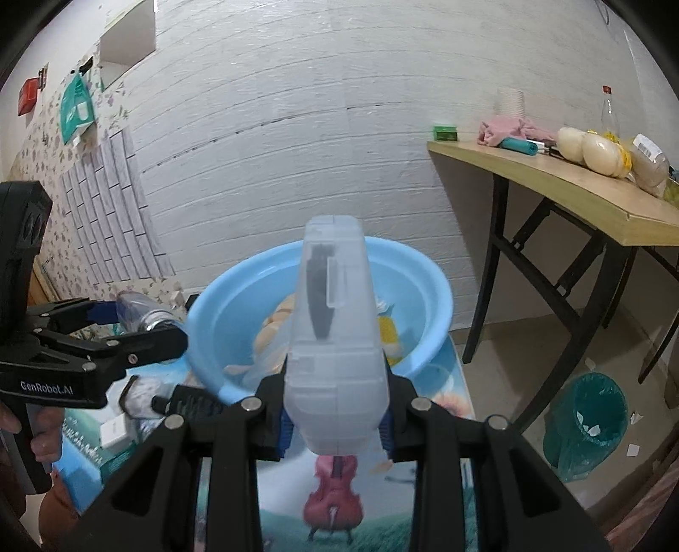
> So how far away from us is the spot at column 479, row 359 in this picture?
~86.8 centimeters
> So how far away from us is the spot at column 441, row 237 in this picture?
~71.7 centimeters
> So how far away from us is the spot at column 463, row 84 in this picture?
~46.5 centimeters
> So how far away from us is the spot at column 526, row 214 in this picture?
~60.4 centimeters
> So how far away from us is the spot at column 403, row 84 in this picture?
~49.0 centimeters
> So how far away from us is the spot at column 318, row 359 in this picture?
~8.3 centimeters
